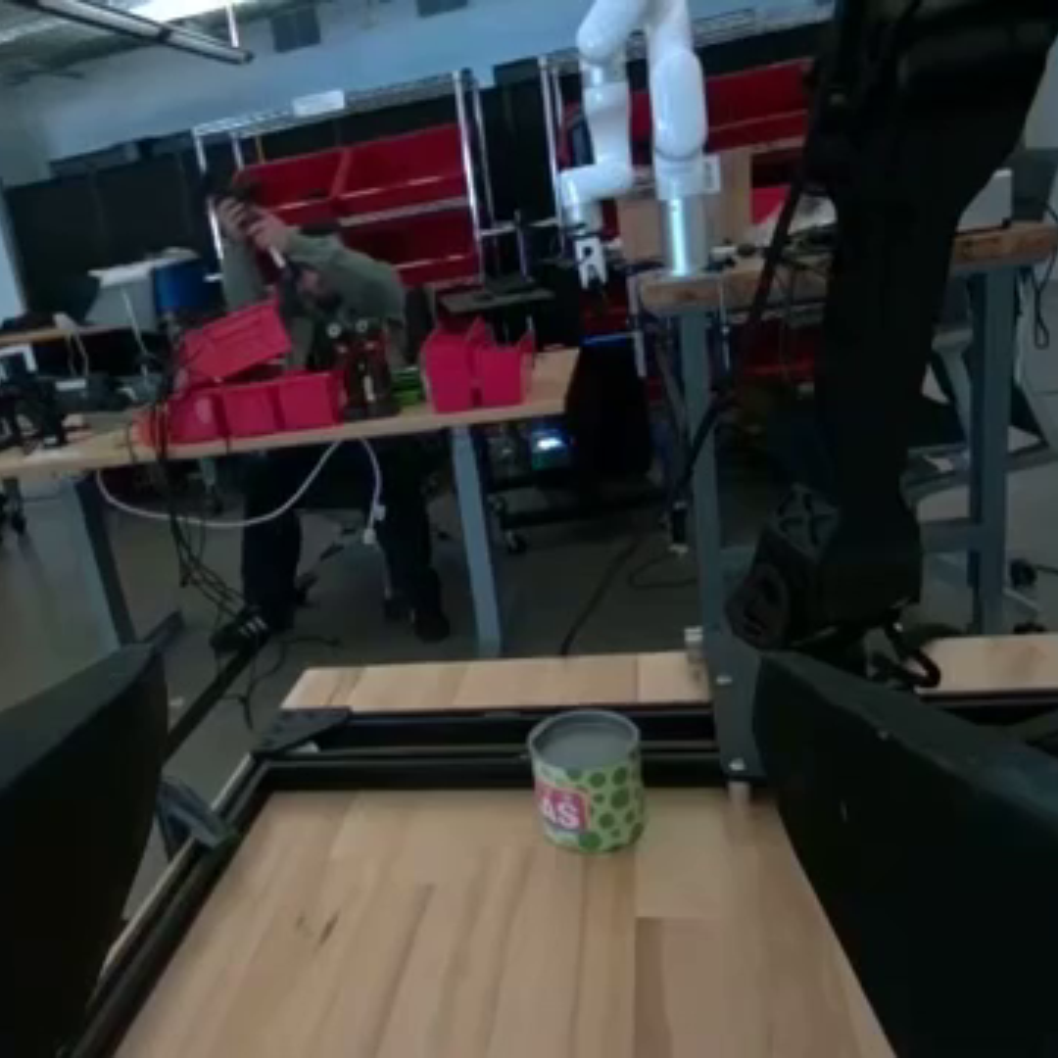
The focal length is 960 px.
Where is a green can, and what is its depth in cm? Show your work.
Pixel: (586, 780)
Edges: (582, 709), (590, 850)
Size in pixels = √((590 - 582)² + (850 - 709)²) = 141 px
Actual size ≈ 8.2 cm
Depth = focal length · actual size / size in pixels = 960 · 8.2 / 141 = 55.8 cm
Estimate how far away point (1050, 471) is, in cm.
326.0
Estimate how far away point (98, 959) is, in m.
0.087
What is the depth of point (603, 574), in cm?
305.5
